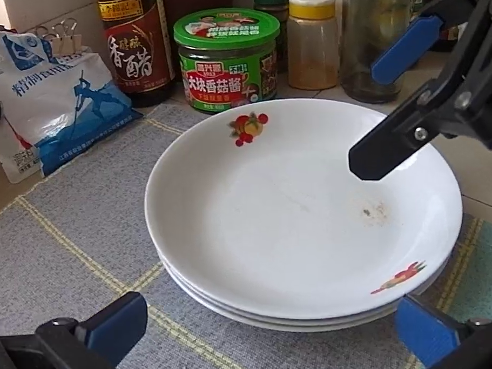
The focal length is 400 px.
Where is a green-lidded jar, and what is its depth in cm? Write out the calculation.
Location: (227, 66)
Edge pixels: (180, 67), (276, 47)
Apparent span = sqrt((276 - 180)^2 + (67 - 47)^2) = 98 px
Actual span ≈ 9.3 cm
Distance = focal length * actual span / apparent span = 400 * 9.3 / 98 = 38.0 cm
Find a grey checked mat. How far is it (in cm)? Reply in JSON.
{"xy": [61, 228], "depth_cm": 27.4}
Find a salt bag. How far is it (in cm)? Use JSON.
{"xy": [55, 98], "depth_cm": 31.9}
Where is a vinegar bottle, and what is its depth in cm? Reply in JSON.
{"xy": [131, 22], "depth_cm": 34.6}
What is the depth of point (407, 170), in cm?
25.9
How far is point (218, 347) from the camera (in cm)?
20.2
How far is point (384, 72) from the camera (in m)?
0.243
